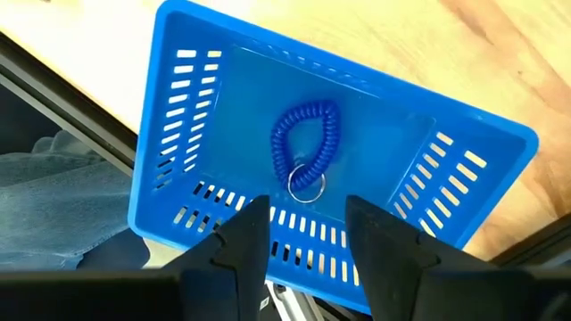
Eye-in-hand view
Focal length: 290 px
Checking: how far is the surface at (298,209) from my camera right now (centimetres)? 19.4cm.
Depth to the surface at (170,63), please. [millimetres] 120mm.
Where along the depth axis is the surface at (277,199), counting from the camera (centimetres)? 19.3cm.
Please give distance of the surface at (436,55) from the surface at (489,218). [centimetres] 11.2cm.
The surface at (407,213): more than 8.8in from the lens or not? No.
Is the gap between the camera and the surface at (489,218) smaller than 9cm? No.
